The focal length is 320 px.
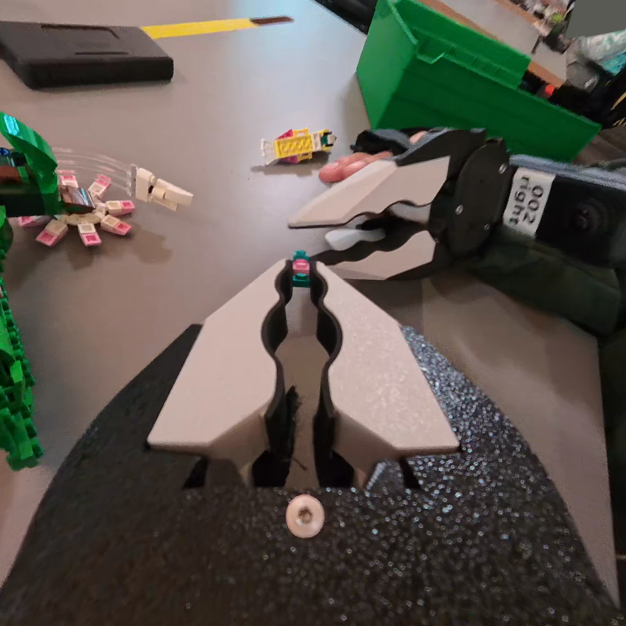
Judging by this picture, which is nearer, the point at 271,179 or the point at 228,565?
the point at 228,565

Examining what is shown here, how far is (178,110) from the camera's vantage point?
11.35 inches

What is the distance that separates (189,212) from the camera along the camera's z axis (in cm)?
23.2

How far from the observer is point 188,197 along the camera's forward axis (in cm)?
20.5

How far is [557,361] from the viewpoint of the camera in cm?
30.0

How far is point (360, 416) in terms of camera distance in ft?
0.233

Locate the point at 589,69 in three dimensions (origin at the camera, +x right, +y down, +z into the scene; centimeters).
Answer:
(196.7, -175.5, 225.7)

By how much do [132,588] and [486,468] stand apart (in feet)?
0.199

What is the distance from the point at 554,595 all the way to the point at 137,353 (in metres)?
0.181

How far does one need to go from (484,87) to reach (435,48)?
0.674 feet

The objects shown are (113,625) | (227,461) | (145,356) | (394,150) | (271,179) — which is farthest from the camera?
(271,179)

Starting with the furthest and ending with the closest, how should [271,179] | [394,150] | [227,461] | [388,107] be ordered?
1. [388,107]
2. [271,179]
3. [394,150]
4. [227,461]

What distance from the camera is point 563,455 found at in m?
0.247

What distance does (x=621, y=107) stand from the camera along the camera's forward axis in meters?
2.425

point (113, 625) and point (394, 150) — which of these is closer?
point (113, 625)

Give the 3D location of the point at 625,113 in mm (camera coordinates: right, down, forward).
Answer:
(2379, -1542, 2446)

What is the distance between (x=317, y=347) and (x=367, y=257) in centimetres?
6.9

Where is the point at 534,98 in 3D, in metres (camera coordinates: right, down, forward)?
(0.255, -0.250, 0.365)

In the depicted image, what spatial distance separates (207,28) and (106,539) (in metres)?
0.548

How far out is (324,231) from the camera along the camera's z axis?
0.276 metres

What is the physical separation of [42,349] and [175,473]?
14.8 cm

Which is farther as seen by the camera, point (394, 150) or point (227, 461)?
point (394, 150)

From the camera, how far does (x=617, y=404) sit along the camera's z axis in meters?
0.284
